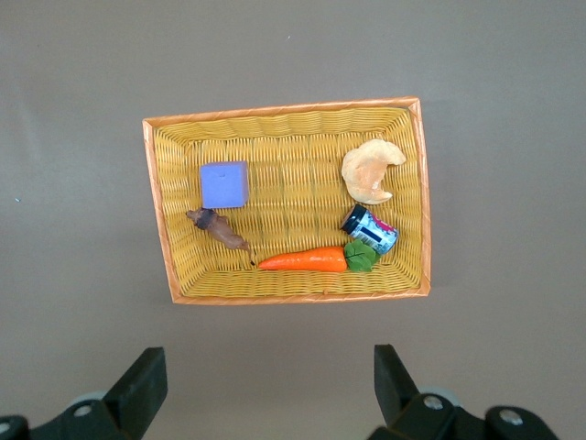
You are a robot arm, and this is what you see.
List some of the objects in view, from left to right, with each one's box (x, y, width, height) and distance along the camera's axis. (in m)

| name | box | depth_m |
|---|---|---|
| yellow wicker basket | [143, 97, 287, 207] | 0.563 |
| brown toy animal | [187, 208, 67, 57] | 0.515 |
| blue block | [200, 161, 49, 48] | 0.510 |
| orange carrot | [258, 247, 90, 25] | 0.545 |
| blue jar | [341, 204, 57, 51] | 0.521 |
| croissant | [342, 139, 65, 65] | 0.506 |

